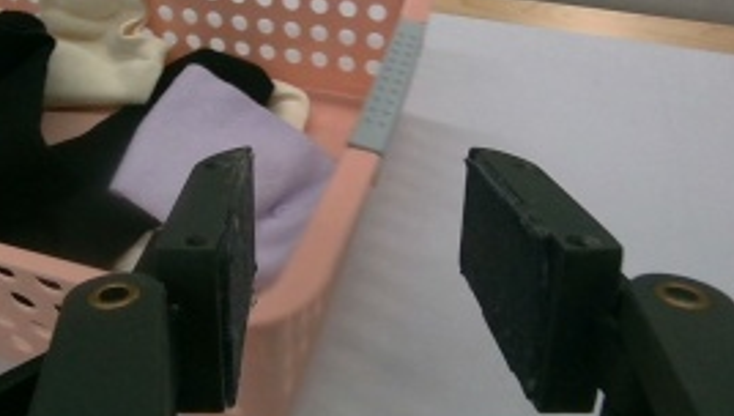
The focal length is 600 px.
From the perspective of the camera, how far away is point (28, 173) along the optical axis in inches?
8.95

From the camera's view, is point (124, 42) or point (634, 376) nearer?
point (634, 376)

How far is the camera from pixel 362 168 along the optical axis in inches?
6.58

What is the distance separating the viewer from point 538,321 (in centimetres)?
7.9

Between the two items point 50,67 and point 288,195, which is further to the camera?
point 50,67

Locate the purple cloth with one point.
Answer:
(214, 146)

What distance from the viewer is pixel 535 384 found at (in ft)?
0.27

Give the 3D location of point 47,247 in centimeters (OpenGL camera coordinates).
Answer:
(-12.8, -1.6, -23.0)

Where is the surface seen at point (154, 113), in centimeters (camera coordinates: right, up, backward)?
(-9.7, 4.3, -26.3)

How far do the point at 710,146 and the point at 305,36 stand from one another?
211 millimetres

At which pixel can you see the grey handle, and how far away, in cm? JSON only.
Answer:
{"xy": [390, 86], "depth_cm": 19.5}

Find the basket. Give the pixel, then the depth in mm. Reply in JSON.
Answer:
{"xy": [379, 132], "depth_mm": 178}

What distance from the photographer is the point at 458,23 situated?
397 mm

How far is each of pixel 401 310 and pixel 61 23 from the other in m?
0.25

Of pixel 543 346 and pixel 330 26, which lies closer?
pixel 543 346

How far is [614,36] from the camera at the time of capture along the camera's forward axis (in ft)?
1.39

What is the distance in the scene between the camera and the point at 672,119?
324mm

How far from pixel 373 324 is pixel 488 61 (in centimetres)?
20.1

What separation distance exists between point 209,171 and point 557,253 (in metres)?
0.05

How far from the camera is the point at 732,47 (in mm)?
414
